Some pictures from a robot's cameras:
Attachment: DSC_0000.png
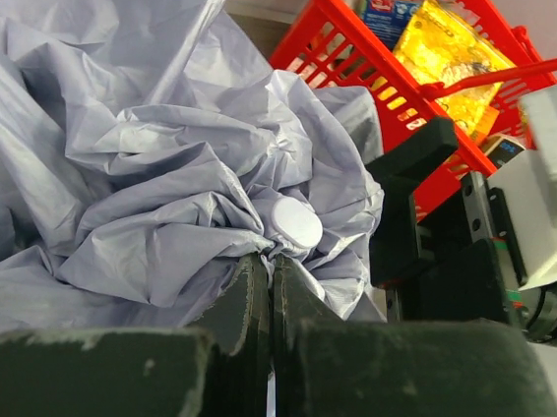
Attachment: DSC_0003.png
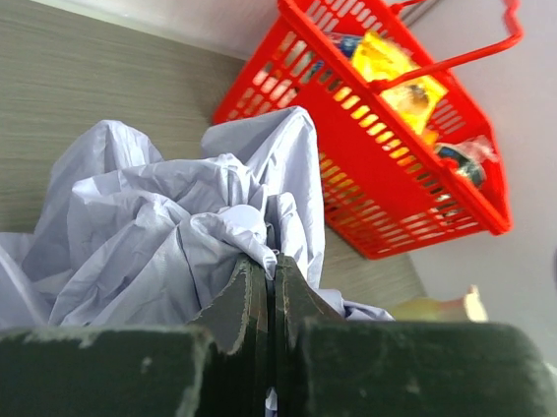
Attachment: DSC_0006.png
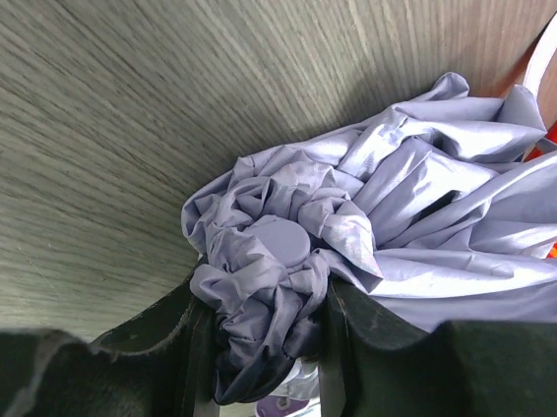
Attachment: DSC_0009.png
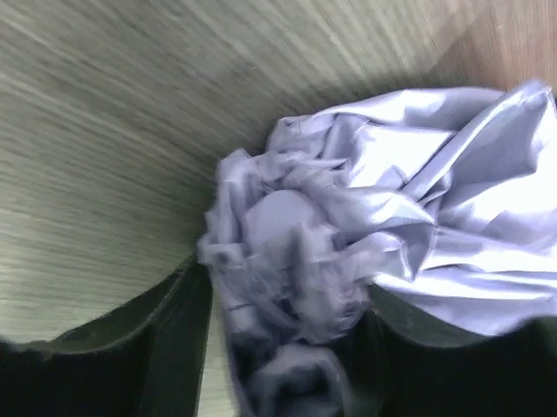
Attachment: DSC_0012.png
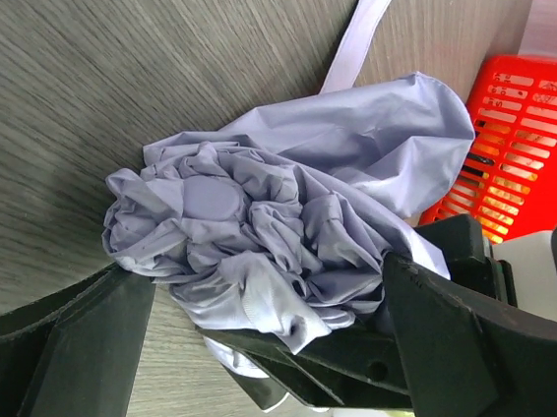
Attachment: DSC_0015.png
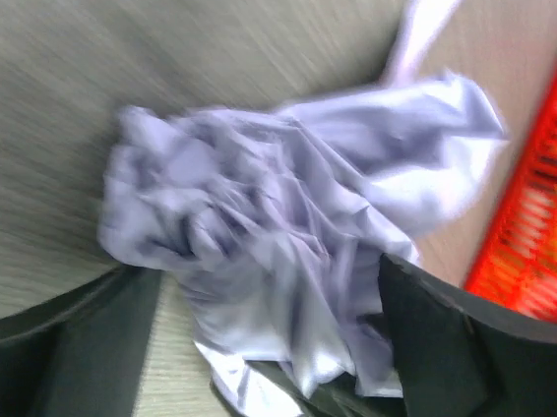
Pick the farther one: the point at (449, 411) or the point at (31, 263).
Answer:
I'd go with the point at (31, 263).
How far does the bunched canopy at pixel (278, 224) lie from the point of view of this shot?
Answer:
The camera is 12.6 centimeters from the bunched canopy at pixel (278, 224).
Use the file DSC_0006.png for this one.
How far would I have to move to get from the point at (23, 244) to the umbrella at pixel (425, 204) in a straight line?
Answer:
About 13.8 centimeters apart.
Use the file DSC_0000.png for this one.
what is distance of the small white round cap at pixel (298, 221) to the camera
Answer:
I'd say 14.4 centimeters.
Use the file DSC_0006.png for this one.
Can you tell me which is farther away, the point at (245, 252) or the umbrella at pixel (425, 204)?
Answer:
The umbrella at pixel (425, 204), it's more distant.
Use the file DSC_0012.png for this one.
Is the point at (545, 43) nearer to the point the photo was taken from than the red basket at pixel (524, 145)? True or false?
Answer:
False
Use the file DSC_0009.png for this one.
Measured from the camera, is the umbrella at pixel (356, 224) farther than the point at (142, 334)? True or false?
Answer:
True
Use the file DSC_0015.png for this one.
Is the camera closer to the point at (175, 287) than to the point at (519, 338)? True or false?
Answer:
False
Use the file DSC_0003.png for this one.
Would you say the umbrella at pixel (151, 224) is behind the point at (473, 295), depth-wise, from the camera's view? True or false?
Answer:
False
